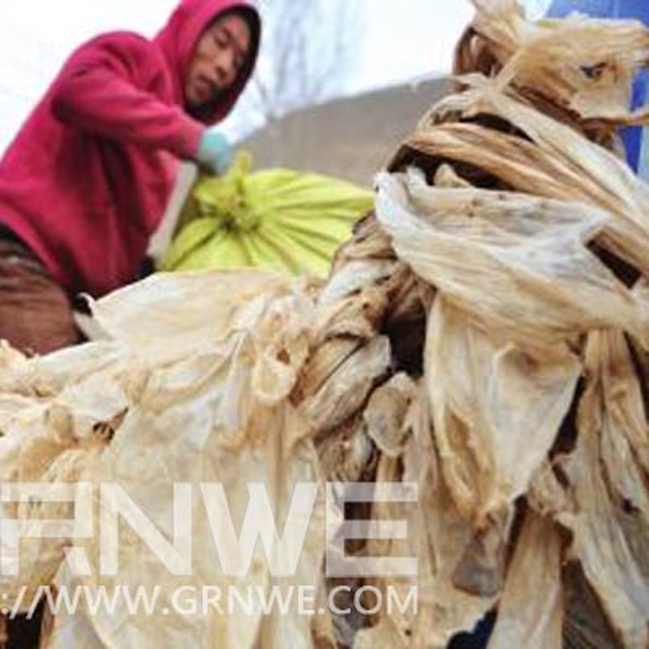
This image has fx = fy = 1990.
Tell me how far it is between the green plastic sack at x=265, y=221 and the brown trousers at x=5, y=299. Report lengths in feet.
About 2.1 ft
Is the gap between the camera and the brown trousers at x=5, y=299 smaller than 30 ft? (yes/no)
Yes
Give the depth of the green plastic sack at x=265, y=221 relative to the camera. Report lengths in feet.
About 14.9 ft
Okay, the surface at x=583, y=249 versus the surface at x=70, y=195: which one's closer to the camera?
The surface at x=583, y=249
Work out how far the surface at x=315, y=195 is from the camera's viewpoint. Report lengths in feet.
About 15.0 ft
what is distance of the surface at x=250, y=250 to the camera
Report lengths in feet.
About 14.7 ft
